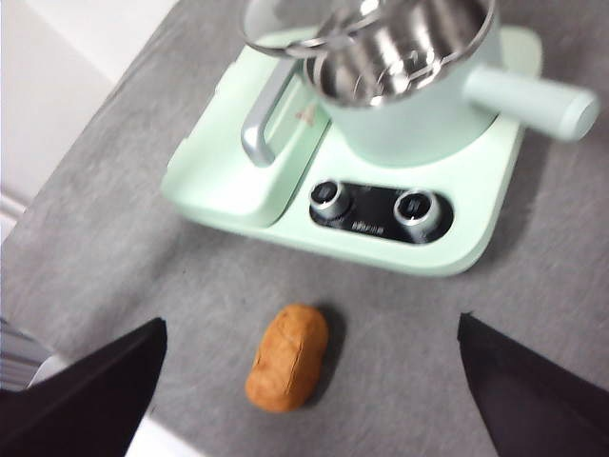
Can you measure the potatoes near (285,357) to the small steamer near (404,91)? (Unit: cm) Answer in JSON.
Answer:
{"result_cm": 22.3}
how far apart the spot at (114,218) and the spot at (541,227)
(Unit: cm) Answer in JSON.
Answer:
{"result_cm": 57.7}
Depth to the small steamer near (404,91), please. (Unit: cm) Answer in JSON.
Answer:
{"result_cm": 30.0}
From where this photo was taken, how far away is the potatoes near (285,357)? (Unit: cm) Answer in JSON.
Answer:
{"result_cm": 34.9}
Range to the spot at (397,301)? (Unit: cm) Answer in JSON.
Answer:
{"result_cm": 37.7}
